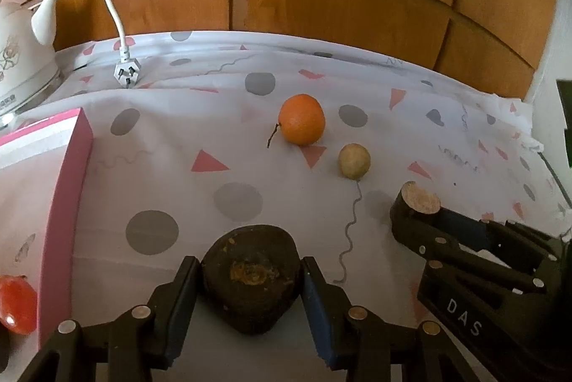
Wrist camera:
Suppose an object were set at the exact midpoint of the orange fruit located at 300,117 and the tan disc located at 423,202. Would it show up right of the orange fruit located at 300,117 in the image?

yes

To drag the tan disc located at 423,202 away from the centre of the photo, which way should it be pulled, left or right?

right

